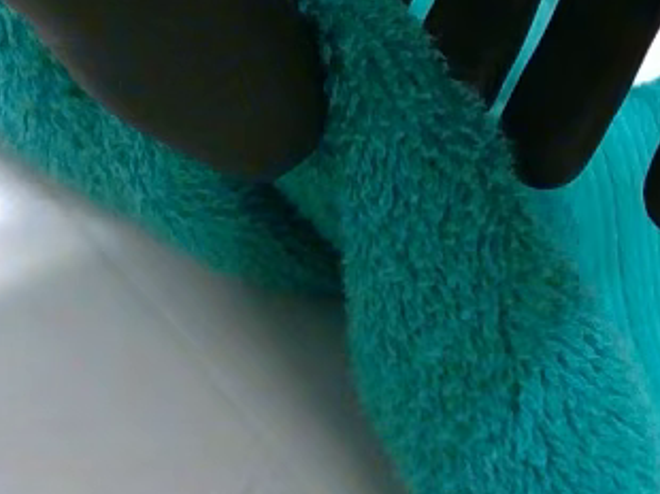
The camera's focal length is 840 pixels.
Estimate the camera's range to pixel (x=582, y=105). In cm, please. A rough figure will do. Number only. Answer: 13
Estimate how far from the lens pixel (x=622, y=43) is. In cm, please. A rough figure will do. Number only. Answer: 12
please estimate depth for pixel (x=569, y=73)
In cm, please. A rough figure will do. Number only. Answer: 13
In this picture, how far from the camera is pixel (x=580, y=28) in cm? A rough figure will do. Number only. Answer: 12
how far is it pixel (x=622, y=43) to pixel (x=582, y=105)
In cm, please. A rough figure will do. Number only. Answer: 1
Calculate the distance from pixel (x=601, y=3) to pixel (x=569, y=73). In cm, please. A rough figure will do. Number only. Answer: 1
